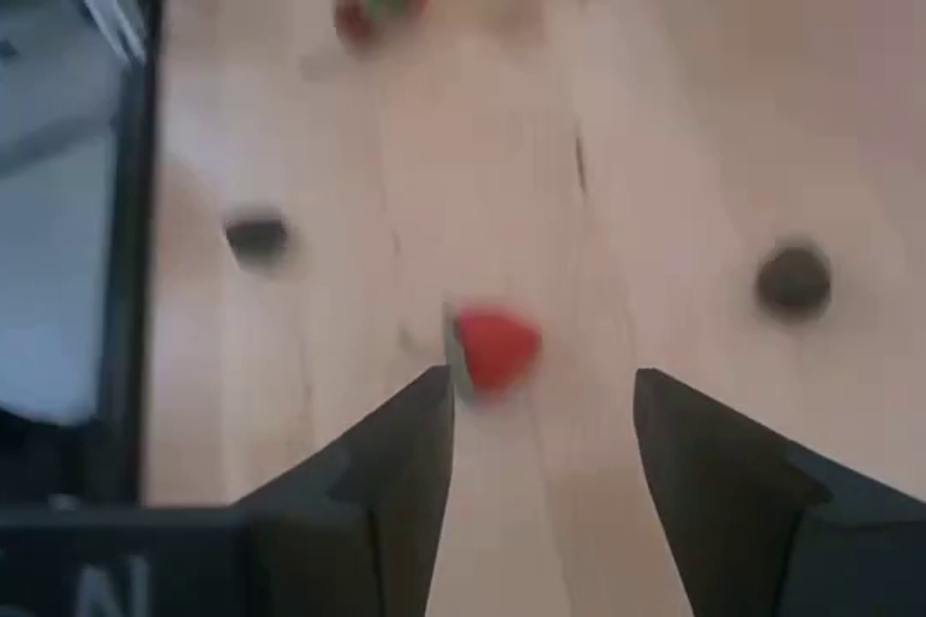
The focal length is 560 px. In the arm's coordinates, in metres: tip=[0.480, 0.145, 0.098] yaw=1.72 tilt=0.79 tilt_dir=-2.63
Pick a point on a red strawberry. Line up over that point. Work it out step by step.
Red strawberry: pixel (496, 348)
Spot straight below the gripper: (624, 458)
Offset right in the image ≈ -0.040 m
Offset up in the image ≈ 0.037 m
Image right, in the arm's axes = (cos(yaw), sin(yaw)) = (cos(1.72), sin(1.72)) = (-0.149, 0.989)
Image up, in the arm's axes = (-sin(yaw), cos(yaw)) = (-0.989, -0.149)
Move = offset right · image right + offset up · image up = -0.040 · (-0.149, 0.989) + 0.037 · (-0.989, -0.149) = (-0.031, -0.045) m
New position = tip + move = (0.480, 0.145) + (-0.031, -0.045) = (0.449, 0.100) m
Length of the move = √((-0.031)² + (-0.045)²) = 0.055 m
Lined up already (within 0.02 m)? 0.055 ≥ 0.02, so no
